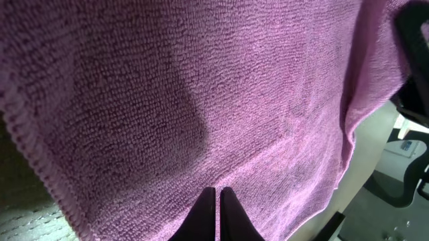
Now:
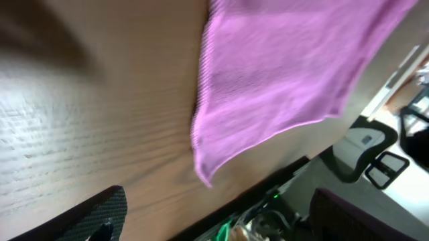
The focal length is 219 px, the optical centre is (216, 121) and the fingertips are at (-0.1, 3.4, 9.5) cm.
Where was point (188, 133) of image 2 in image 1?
out of view
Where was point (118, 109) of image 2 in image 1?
out of view
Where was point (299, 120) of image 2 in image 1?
[306, 214]
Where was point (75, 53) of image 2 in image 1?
out of view
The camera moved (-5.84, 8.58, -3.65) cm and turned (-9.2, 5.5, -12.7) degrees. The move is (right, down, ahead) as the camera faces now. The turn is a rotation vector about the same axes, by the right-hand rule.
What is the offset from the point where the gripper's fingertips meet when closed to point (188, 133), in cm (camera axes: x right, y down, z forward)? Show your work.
Same point in image 1: out of view, so can't triangulate
Depth by eye ≈ 18.7 cm
Right of the camera = (x − centre x) × depth / focal length = (188 − 216) × 18.7 / 219 = -2.4 cm
Down from the camera = (y − centre y) × depth / focal length = (133 − 121) × 18.7 / 219 = 1.0 cm
From the fingertips = (right, down, depth) − fingertips = (-2.4, 1.0, 18.7) − (-0.1, 3.4, 9.5) = (-2.3, -2.4, 9.2) cm
Between the fingers? no
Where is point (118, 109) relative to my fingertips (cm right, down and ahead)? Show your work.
Same point in image 1: out of view, so can't triangulate
Depth by eye ≈ 12.8 cm
Right of the camera = (x − centre x) × depth / focal length = (118 − 216) × 12.8 / 219 = -5.7 cm
Down from the camera = (y − centre y) × depth / focal length = (109 − 121) × 12.8 / 219 = -0.7 cm
From the fingertips = (right, down, depth) − fingertips = (-5.7, -0.7, 12.8) − (-0.1, 3.4, 9.5) = (-5.6, -4.1, 3.3) cm
Between the fingers? no
